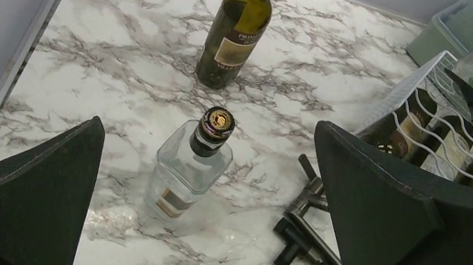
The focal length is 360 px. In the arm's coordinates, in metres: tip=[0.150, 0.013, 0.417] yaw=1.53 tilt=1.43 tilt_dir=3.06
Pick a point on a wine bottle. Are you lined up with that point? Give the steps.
Wine bottle: at (243, 15)
Spot straight below the gripper: (134, 249)
Error right in the image ≈ 0.097 m
Error up in the image ≈ 0.277 m
Image right, in the arm's axes = (cos(yaw), sin(yaw)) = (cos(1.53), sin(1.53)) = (0.041, 0.999)
Image up, in the arm's axes = (-sin(yaw), cos(yaw)) = (-0.999, 0.041)
Move = error right * image right + error up * image up = 0.097 * (0.041, 0.999) + 0.277 * (-0.999, 0.041) = (-0.273, 0.108) m
New position = tip + move = (0.150, 0.013) + (-0.273, 0.108) = (-0.123, 0.121) m
Length of the move = sqrt((-0.273)^2 + 0.108^2) = 0.294 m
Lined up (within 0.02 m)? 0.294 >= 0.02, so no
